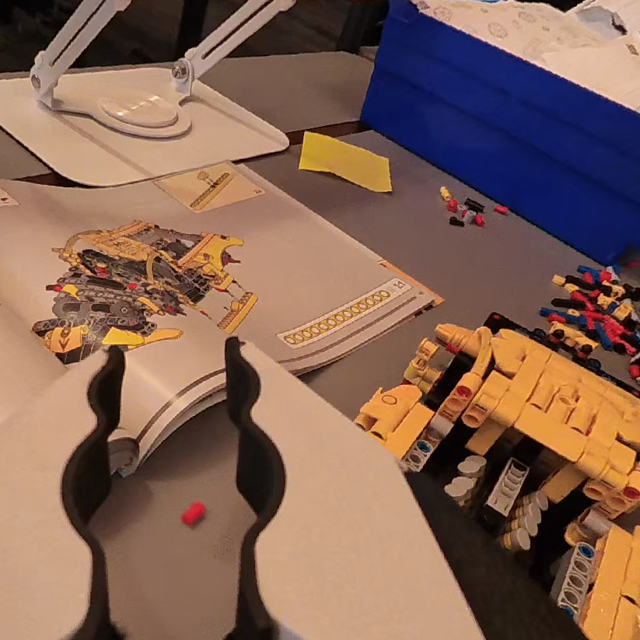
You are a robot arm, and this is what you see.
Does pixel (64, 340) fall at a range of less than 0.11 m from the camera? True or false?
false
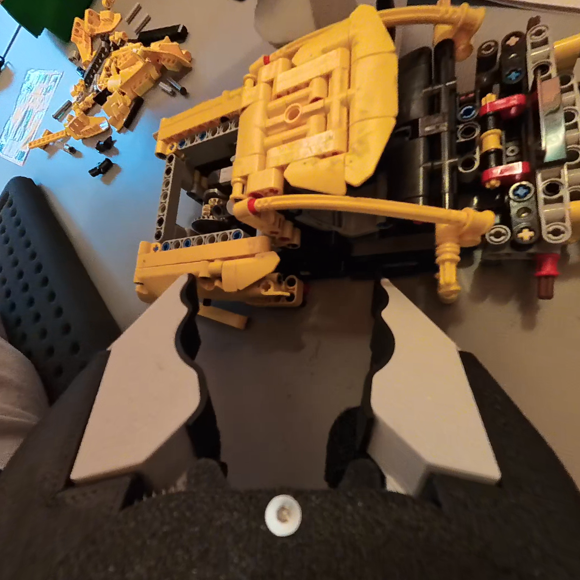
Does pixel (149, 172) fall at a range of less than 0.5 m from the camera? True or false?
true
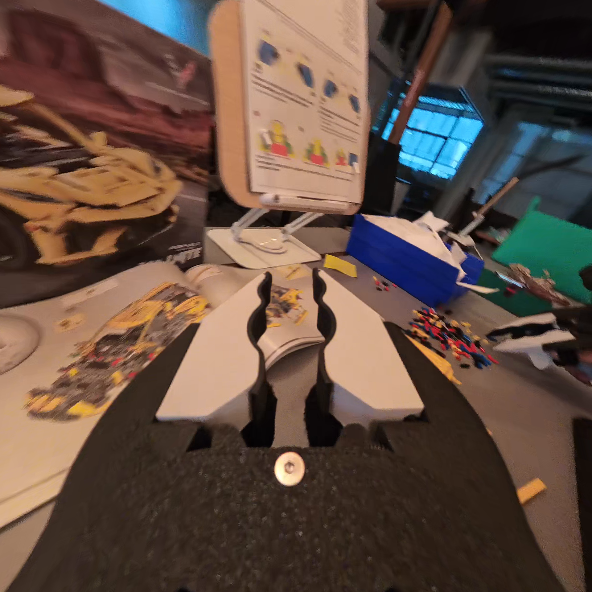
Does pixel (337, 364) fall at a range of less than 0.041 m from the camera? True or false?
false
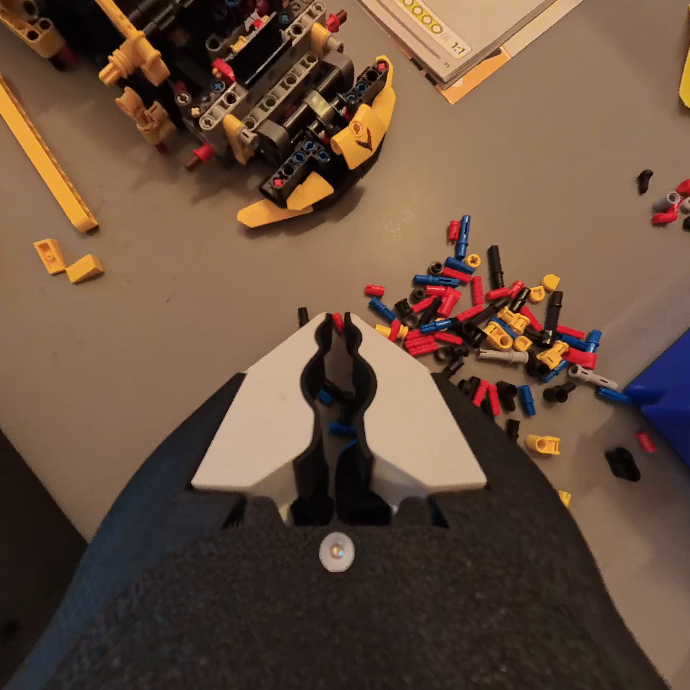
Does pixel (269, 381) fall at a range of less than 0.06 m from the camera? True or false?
false
